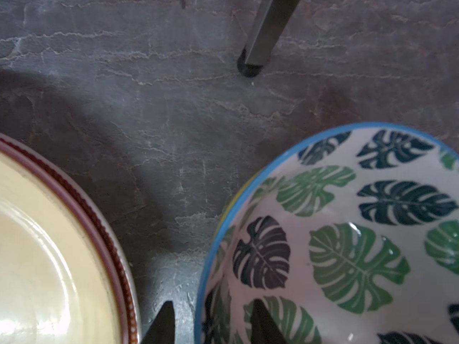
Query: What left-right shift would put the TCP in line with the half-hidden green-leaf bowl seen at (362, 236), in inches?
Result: I'd say 3.2 in right.
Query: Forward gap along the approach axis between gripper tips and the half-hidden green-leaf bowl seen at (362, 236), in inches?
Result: 1.5 in along the approach axis.
